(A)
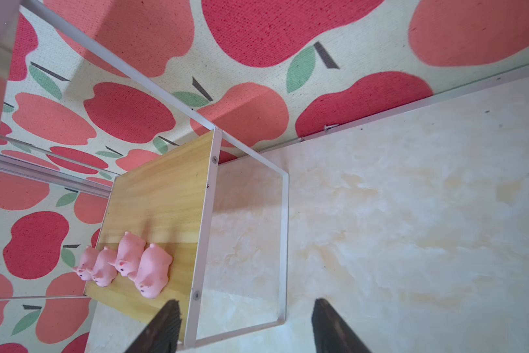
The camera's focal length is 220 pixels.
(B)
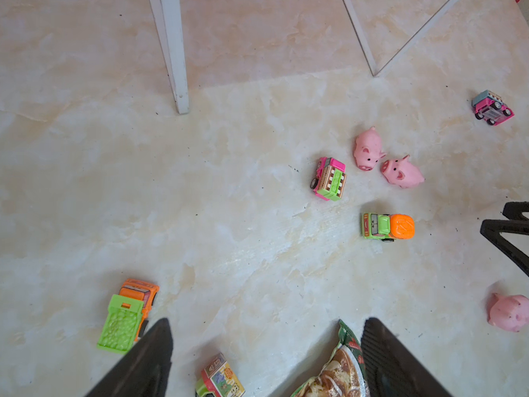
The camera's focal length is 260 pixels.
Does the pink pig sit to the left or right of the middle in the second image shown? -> right
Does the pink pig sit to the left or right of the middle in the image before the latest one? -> left
